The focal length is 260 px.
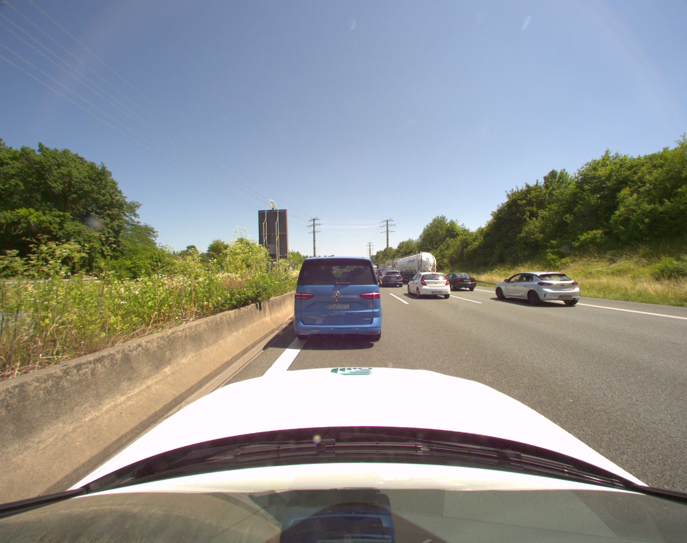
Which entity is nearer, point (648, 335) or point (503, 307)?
point (648, 335)

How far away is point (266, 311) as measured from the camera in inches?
270

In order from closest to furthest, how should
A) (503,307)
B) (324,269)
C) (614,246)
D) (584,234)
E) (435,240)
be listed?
(324,269), (503,307), (614,246), (584,234), (435,240)

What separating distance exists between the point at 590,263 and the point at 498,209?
16.7m

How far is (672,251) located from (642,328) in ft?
55.6

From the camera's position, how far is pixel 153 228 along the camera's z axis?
2343 inches

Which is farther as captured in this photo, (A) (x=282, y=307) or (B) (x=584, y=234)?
(B) (x=584, y=234)

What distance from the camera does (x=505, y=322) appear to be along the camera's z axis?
753 centimetres

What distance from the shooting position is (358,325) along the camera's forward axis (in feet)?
16.5

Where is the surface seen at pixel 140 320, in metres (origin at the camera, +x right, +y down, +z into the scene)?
(-3.12, 0.74, 3.86)

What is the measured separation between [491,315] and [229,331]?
312 inches

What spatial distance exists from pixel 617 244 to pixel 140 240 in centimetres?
7417

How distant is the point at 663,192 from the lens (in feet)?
63.9

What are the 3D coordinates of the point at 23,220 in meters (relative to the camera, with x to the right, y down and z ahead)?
(-39.60, -5.91, 31.31)

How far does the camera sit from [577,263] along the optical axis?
22231 mm

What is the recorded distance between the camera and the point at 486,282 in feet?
84.6

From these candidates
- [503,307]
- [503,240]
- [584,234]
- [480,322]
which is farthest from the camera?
[503,240]

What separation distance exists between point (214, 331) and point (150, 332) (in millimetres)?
990

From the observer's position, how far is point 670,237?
1775 centimetres

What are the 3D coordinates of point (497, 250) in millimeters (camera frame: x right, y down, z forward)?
(20397, -2543, 35042)

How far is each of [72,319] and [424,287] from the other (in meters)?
13.3

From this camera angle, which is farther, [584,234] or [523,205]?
[523,205]

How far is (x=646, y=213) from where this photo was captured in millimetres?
18858
